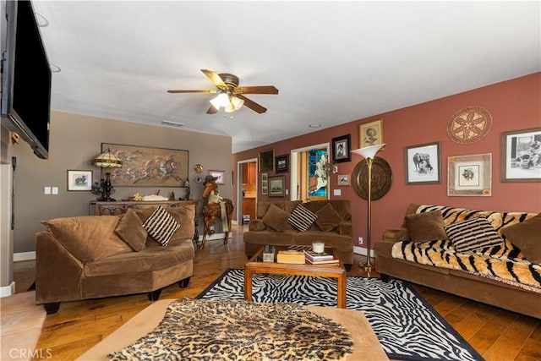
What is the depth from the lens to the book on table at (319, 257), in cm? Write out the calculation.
Opposite edges: (305, 257), (338, 259)
True size across the view: about 30.3 cm
Size in pixels = sqrt((338 - 305)^2 + (259 - 257)^2) = 33 px
Focal length: about 260 px
Depth = focal length * true size / size in pixels = 260 * 30.3 / 33 = 238.7 cm
